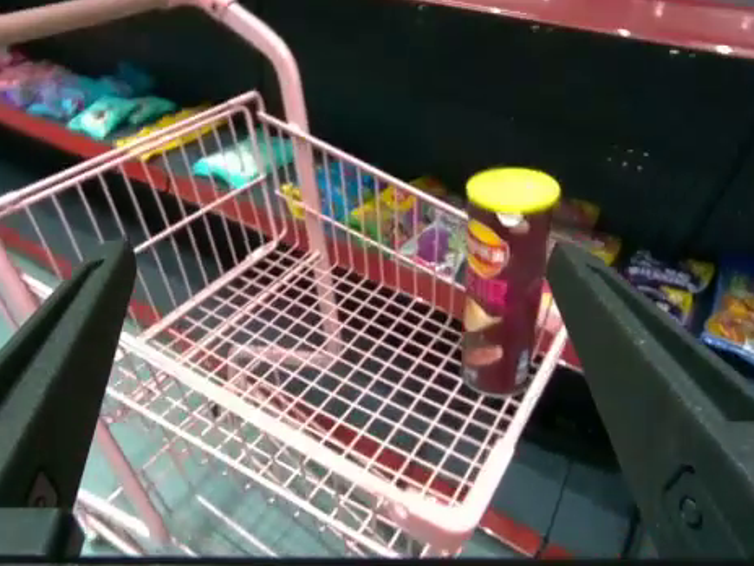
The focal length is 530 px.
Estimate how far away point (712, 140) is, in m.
0.77
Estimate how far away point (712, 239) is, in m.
0.84
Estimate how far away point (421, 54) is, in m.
0.93
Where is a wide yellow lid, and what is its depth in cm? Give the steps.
Pixel: (509, 191)
Edge pixels: (467, 191), (559, 191)
Size in the image = 559 - 467 = 92 px
Physical size ≈ 7.1 cm
Distance = focal length × physical size / size in the image = 530 × 7.1 / 92 = 40.9 cm
